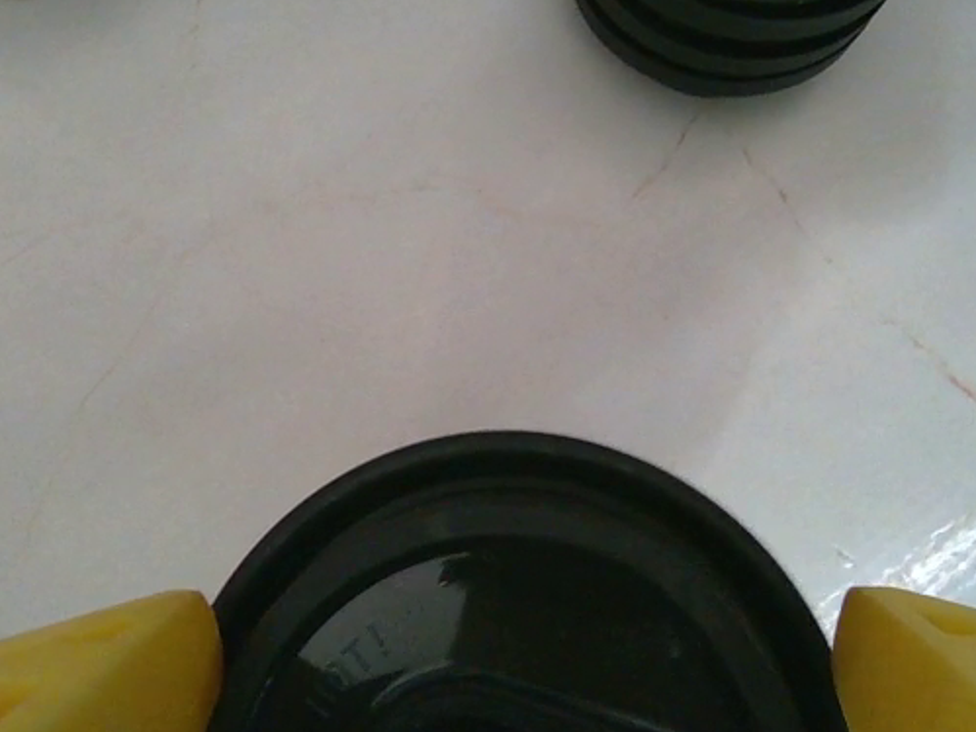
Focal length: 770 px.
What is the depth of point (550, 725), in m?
0.087
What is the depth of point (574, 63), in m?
0.232
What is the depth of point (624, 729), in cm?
8.7
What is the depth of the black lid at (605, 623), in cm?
9.7
